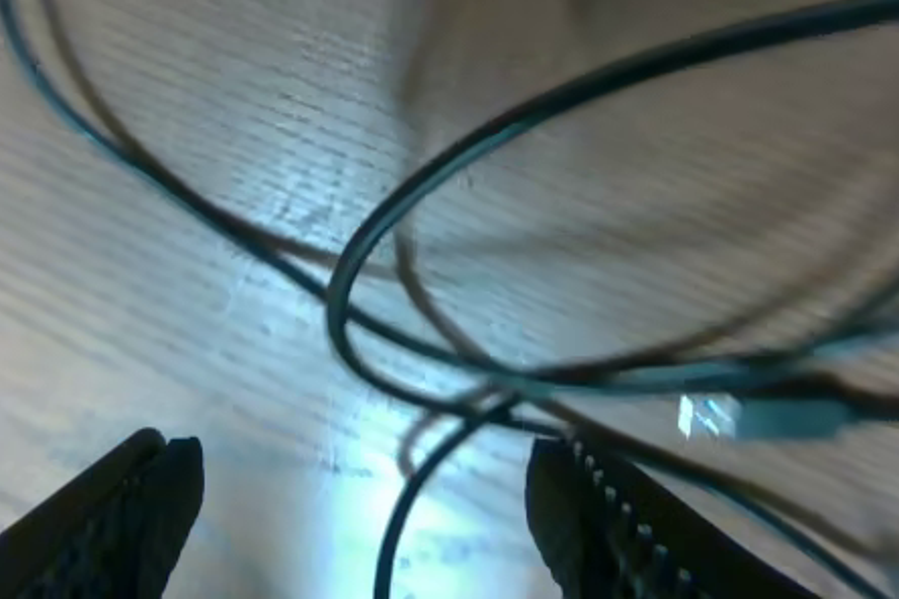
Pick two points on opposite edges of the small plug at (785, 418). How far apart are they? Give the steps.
Physical span ≈ 4.5 cm
Opposite edges: (679, 414), (855, 422)
Span in the image = √((855 − 679)² + (422 − 414)²) = 176 px
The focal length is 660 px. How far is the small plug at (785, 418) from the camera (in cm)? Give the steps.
Depth = focal length × physical span ÷ span in the image = 660 × 4.5 ÷ 176 = 16.9 cm
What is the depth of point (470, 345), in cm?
18.6
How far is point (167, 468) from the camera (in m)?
0.08
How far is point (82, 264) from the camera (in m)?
0.20
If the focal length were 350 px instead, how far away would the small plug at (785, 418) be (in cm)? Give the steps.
Depth = focal length × physical span ÷ span in the image = 350 × 4.5 ÷ 176 = 8.9 cm
